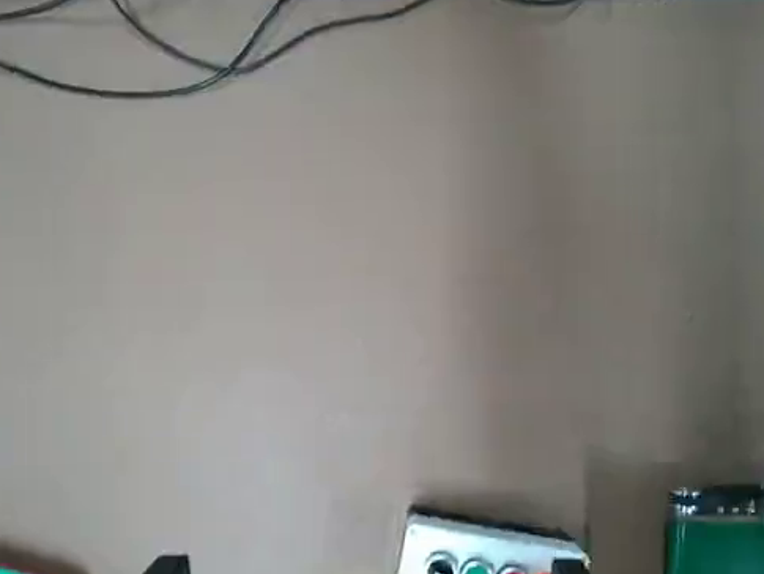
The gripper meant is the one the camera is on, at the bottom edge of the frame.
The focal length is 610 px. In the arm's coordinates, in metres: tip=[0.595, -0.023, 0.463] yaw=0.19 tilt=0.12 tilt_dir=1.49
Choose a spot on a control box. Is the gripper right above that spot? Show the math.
Control box: at (489, 573)
Spot straight below the gripper: (392, 415)
Error right in the picture ≈ 0.088 m
Error up in the picture ≈ -0.138 m
Picture right, in the arm's axes = (cos(yaw), sin(yaw)) = (cos(0.19), sin(0.19)) = (0.982, 0.189)
Picture up, in the arm's axes = (-sin(yaw), cos(yaw)) = (-0.189, 0.982)
Move = error right · picture right + error up · picture up = 0.088 · (0.982, 0.189) + (-0.138) · (-0.189, 0.982) = (0.112, -0.119) m
Goal = tip + move = (0.595, -0.023) + (0.112, -0.119) = (0.707, -0.142) m
Distance to move = √(0.112² + (-0.119)²) = 0.163 m
Lined up (within 0.02 m)? 0.163 ≥ 0.02, so no
